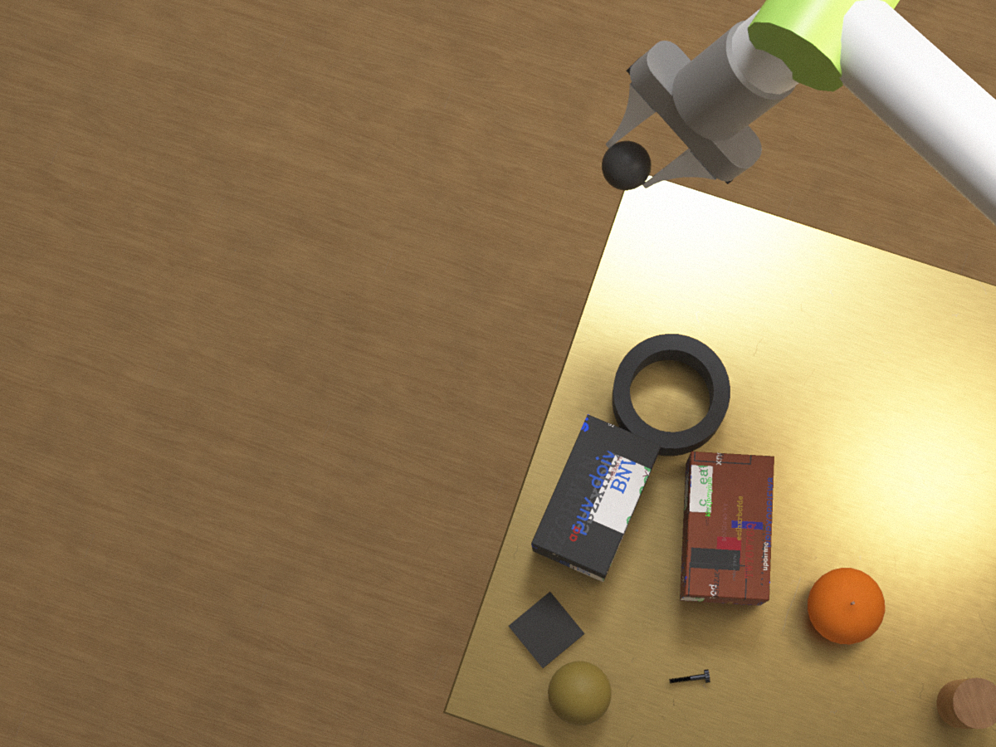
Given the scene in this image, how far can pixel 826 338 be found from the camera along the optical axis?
1678 mm

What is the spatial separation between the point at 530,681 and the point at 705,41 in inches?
53.73

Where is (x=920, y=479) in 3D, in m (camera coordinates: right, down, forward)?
(0.388, 0.097, 1.649)

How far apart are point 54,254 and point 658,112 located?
5.078 feet

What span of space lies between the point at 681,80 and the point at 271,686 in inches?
57.81

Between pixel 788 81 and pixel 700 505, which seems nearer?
pixel 788 81

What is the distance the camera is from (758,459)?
1583 mm

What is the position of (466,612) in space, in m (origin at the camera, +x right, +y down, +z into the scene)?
(-0.044, 0.342, 2.560)

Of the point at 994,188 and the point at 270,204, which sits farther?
the point at 270,204

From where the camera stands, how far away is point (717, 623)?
163.1cm

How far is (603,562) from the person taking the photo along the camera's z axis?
5.147ft

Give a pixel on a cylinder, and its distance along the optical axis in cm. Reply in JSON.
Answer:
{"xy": [968, 703], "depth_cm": 154.1}

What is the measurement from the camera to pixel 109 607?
2580 mm

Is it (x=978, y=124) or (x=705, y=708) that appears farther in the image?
(x=705, y=708)

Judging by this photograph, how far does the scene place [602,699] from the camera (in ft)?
5.168

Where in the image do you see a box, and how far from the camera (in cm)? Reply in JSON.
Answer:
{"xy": [595, 497], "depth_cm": 158.0}

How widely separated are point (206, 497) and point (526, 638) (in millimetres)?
1079

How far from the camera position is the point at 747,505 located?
5.167 feet

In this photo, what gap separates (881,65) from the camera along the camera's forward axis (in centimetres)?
117.8
